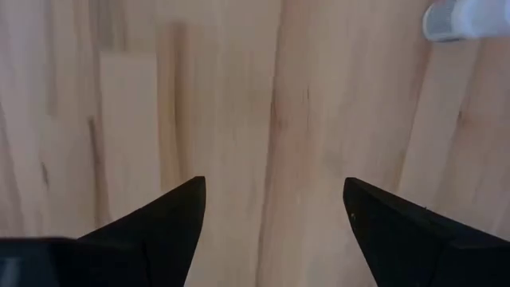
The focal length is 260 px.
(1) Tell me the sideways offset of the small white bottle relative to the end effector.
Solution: 13.6 centimetres to the right.
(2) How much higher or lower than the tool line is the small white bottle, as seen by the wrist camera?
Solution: About 7.9 centimetres up.
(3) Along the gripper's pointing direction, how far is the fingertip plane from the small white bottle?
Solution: Approx. 11.1 centimetres.
